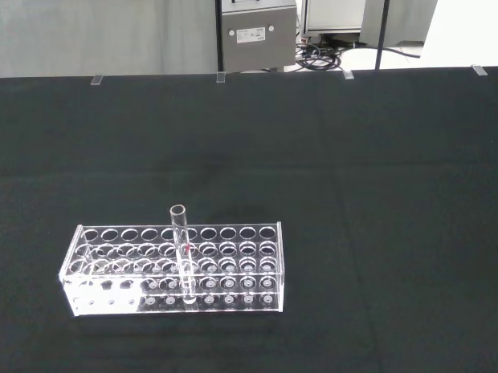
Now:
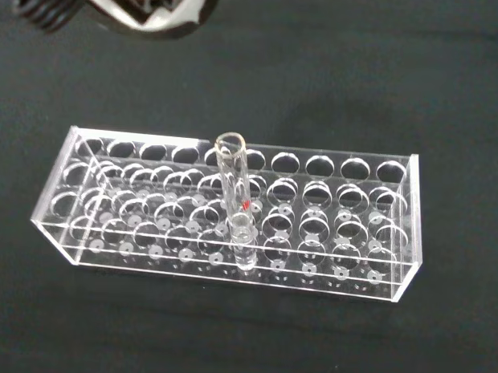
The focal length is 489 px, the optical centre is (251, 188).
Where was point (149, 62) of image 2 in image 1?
[117, 194]
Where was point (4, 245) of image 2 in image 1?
[26, 309]
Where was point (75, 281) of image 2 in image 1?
[77, 324]
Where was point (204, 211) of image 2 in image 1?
[161, 271]
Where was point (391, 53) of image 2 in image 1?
[271, 178]
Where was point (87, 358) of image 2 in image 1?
[90, 366]
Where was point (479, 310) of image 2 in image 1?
[329, 310]
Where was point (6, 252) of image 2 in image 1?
[28, 313]
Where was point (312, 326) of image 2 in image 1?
[232, 330]
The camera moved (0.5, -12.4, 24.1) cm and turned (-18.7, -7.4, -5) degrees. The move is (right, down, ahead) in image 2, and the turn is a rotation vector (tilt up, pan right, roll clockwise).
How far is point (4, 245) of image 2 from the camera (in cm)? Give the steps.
In image 1: (26, 309)
Lens distortion: small
Without the rotation = (26, 309) rotated by (18.7, 7.4, 5) degrees = (100, 129)
Disparity in y = 129 - 245 = -116 px
Pixels from centre = 129 - 188 = -59 px
Depth = (focal length * move down - pixels from centre * move ahead) / disparity = (489 * (-12.4) - (-59) * 24.1) / (-116) = (-6063.6 - (-1421.9)) / (-116) = -4641.7 / (-116) = 40.0 cm
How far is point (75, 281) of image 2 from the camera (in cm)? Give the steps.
In image 1: (77, 324)
Lens distortion: small
Without the rotation = (77, 324) rotated by (18.7, 7.4, 5) degrees = (146, 147)
Disparity in y = 147 - 281 = -134 px
Pixels from centre = 147 - 188 = -41 px
Depth = (focal length * move down - pixels from centre * move ahead) / disparity = (489 * (-12.4) - (-41) * 24.1) / (-134) = (-6063.6 - (-988.1)) / (-134) = -5075.5 / (-134) = 37.9 cm
